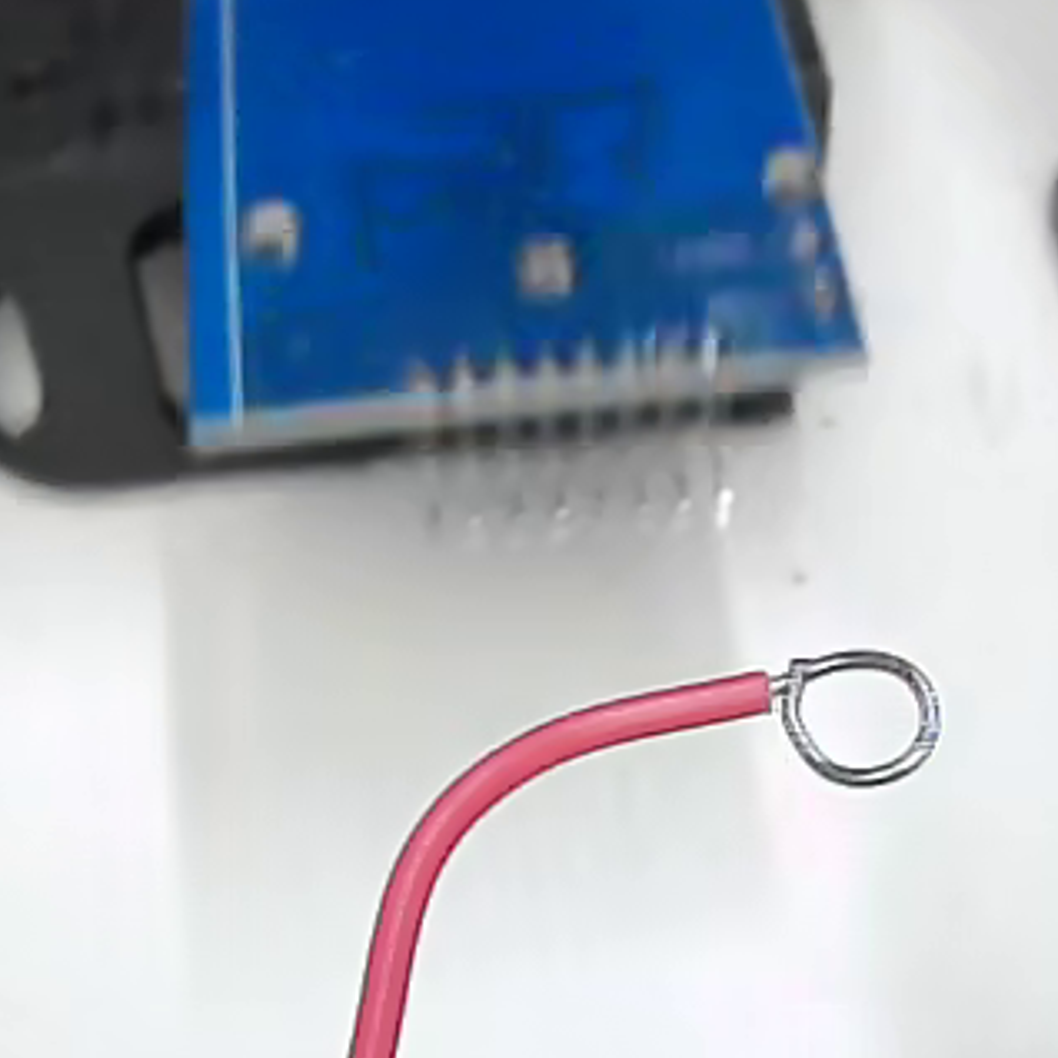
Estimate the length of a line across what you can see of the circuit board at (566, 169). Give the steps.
True span ≈ 8.6 cm
Opposite edges: (188, 184), (816, 160)
Span in the image = √((816 - 188)² + (184 - 160)²) = 628 px
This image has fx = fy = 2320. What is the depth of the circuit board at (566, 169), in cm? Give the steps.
Distance from the camera = focal length · true span / span in the image = 2320 · 8.6 / 628 = 31.8 cm
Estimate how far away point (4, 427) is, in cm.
37.6
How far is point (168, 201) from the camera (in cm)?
31.8
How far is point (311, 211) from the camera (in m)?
0.30
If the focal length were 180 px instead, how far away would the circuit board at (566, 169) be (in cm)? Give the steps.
Distance from the camera = focal length · true span / span in the image = 180 · 8.6 / 628 = 2.5 cm
